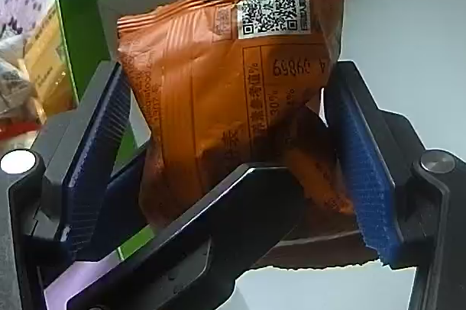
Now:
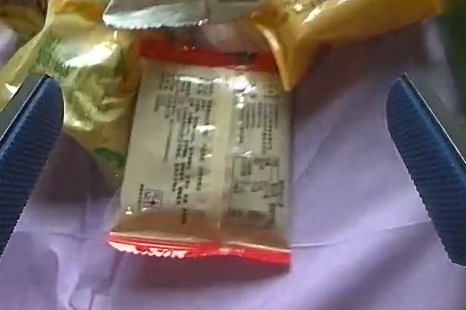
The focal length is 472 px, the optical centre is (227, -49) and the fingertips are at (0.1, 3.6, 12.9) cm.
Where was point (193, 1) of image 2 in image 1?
out of view
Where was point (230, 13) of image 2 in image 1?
[19, 98]
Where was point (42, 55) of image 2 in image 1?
out of view
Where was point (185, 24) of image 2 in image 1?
[0, 114]
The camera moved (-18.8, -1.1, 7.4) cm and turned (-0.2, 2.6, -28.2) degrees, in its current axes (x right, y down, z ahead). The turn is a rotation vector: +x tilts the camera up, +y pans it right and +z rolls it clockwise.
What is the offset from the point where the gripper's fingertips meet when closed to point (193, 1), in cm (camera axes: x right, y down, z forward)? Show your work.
Same point in image 1: out of view, so can't triangulate
Depth by eye ≈ 20.5 cm
Right of the camera = (x − centre x) × depth ÷ focal length = (193 − 227) × 20.5 ÷ 472 = -1.5 cm
Down from the camera = (y − centre y) × depth ÷ focal length = (1 − (-49)) × 20.5 ÷ 472 = 2.2 cm
From the fingertips = (right, down, depth) − fingertips = (-1.5, 2.2, 20.5) − (0.1, 3.6, 12.9) = (-1.6, -1.4, 7.6) cm
Between the fingers? no
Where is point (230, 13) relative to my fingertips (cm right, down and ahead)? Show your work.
Same point in image 1: (19, 98)
Lens distortion: too large to triangulate
Depth by eye ≈ 21.1 cm
Right of the camera = (x − centre x) × depth ÷ focal length = (230 − 227) × 21.1 ÷ 472 = 0.1 cm
Down from the camera = (y − centre y) × depth ÷ focal length = (13 − (-49)) × 21.1 ÷ 472 = 2.8 cm
From the fingertips = (right, down, depth) − fingertips = (0.1, 2.8, 21.1) − (0.1, 3.6, 12.9) = (0.0, -0.8, 8.2) cm
Between the fingers? no
